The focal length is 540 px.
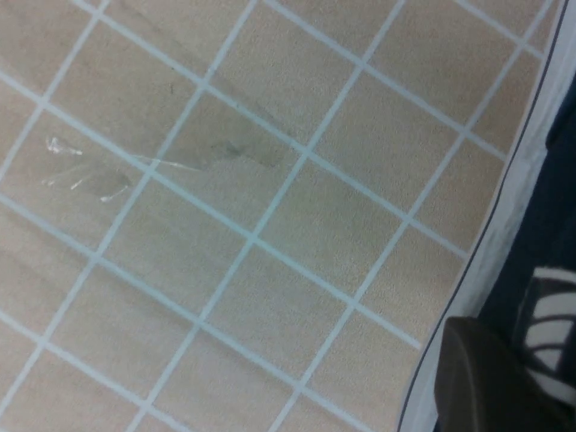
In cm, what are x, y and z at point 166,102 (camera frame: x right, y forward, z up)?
(-4.8, 21.3, 4.4)

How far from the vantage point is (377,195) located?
0.703 ft

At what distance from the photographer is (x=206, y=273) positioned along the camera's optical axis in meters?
0.215

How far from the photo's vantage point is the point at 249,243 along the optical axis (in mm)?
215

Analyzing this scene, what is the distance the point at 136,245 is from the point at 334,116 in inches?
3.68

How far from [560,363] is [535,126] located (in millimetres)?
140

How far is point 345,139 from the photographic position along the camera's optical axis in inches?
8.41

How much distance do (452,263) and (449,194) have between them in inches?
1.07

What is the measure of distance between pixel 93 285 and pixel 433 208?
13.8 cm

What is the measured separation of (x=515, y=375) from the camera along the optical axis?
94 mm

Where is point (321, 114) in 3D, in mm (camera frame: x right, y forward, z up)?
(13, 213, 40)

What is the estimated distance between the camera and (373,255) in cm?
21.5

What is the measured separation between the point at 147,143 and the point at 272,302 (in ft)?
0.263

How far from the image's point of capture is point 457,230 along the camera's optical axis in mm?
215

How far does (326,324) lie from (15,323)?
0.124 metres

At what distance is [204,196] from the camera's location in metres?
0.214

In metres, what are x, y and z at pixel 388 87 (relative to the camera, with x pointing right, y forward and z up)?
(0.039, 0.213, 0.050)

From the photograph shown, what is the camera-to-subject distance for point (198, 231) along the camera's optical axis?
215 mm
